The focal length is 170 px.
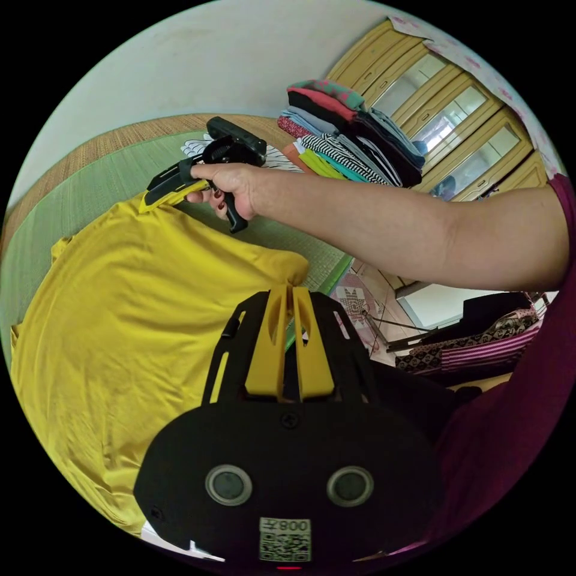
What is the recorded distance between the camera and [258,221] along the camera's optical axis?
28.6cm

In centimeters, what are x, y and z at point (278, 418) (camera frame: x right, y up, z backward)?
(-0.4, -4.2, -4.7)

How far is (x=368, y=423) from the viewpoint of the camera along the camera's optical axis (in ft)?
0.144

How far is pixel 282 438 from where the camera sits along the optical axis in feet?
0.136

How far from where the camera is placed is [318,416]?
0.048m

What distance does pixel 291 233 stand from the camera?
0.300 metres

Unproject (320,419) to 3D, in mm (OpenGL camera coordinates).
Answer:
(10, -42, -47)

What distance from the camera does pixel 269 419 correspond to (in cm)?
4.7

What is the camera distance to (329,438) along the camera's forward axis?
0.041 meters

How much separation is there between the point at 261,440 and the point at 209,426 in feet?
0.061

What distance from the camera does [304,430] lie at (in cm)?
4.4

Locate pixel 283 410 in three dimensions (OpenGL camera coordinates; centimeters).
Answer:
(-0.3, -4.0, -5.0)

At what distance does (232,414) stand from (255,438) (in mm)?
12

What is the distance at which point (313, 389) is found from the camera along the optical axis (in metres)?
0.062
